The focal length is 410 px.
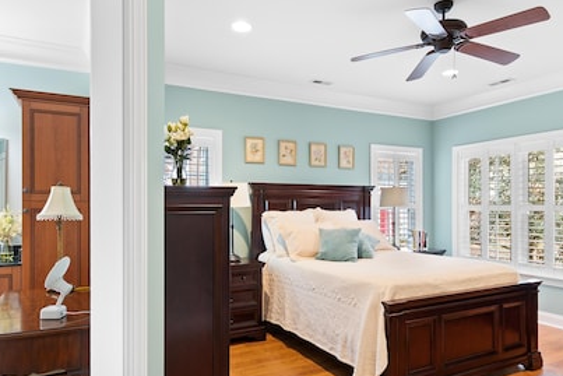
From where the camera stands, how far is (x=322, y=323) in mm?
3220

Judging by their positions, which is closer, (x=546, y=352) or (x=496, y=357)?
(x=496, y=357)

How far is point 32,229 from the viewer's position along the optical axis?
3141 mm

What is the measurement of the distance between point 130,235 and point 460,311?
248 centimetres

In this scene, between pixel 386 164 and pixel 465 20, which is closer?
pixel 465 20

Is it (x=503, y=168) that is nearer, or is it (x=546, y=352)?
(x=546, y=352)

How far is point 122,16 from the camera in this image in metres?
1.36

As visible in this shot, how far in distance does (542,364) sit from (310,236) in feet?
7.63

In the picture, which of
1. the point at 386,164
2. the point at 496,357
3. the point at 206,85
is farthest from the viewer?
the point at 386,164

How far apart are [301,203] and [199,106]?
5.27 feet

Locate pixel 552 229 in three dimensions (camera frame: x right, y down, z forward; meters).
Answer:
(3.15, 0.50, 4.62)

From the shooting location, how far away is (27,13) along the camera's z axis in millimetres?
3164

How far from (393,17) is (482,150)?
2.90m

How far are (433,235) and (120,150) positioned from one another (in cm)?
564

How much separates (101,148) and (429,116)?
573cm

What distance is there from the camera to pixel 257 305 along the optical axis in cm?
409

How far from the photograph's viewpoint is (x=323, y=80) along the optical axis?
196 inches

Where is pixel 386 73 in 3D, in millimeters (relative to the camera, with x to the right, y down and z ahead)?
(1181, -1262, 4682)

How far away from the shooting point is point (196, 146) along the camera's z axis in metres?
4.67

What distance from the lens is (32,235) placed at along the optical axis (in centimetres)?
313

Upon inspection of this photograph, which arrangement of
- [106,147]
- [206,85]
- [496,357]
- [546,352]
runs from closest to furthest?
[106,147] < [496,357] < [546,352] < [206,85]

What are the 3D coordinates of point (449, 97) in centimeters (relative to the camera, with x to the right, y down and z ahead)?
(232, -123, 572)

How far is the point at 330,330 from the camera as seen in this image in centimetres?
311
